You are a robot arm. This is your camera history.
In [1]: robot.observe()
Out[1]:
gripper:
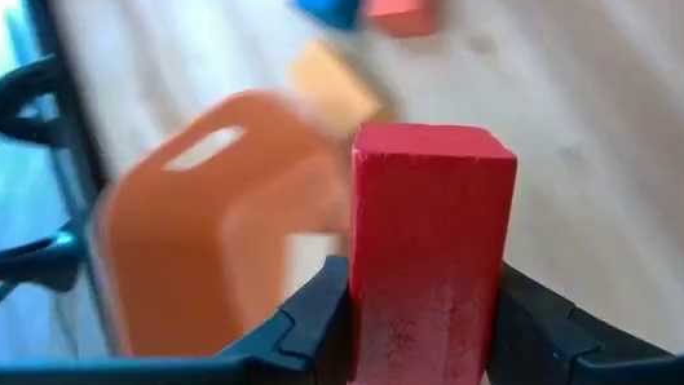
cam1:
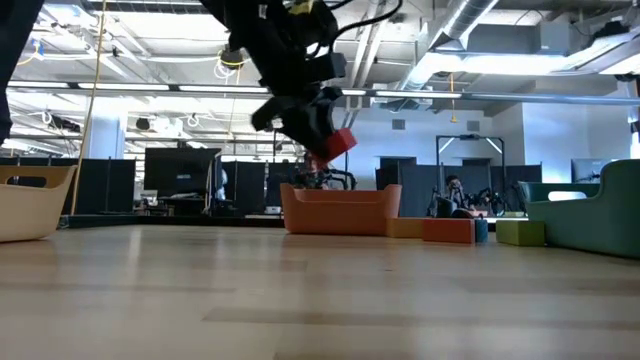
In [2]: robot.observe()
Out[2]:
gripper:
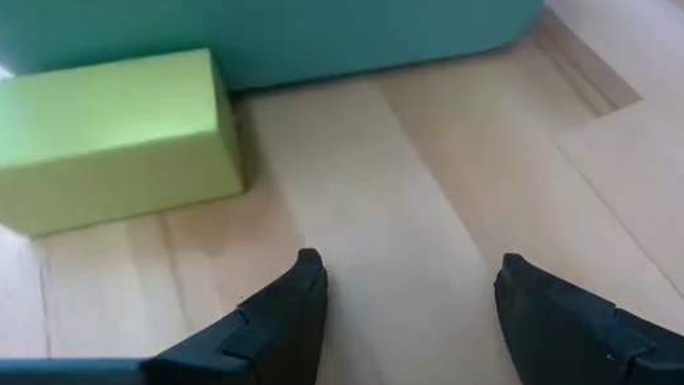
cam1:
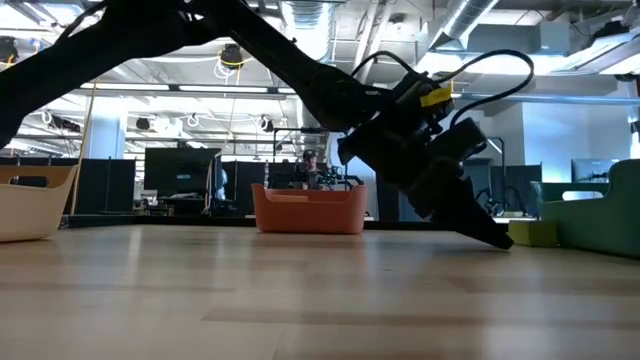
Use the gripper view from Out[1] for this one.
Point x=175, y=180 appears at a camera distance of 27.2cm.
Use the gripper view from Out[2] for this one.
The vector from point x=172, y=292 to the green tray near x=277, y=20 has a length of 7.5cm.
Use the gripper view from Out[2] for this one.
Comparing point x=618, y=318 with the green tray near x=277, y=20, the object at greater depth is the green tray near x=277, y=20.
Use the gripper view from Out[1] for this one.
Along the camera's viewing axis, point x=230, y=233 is 30.0cm out.
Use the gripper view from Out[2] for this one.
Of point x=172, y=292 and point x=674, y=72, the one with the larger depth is point x=674, y=72.
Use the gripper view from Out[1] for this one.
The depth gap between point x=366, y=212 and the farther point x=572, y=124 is 12.5cm.
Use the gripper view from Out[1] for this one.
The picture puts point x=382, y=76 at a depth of 25.4cm.
